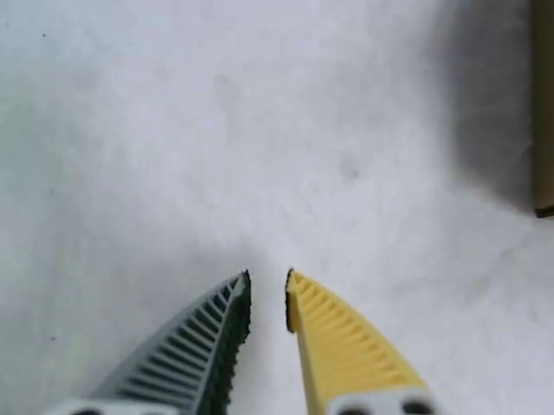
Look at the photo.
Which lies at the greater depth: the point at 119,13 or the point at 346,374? point at 119,13
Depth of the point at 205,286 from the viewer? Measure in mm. 153
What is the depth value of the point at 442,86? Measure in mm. 171
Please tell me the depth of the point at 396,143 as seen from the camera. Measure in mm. 164
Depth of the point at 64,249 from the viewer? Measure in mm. 157
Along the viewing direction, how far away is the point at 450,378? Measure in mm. 142
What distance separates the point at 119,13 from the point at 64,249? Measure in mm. 111
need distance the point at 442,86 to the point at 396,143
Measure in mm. 35
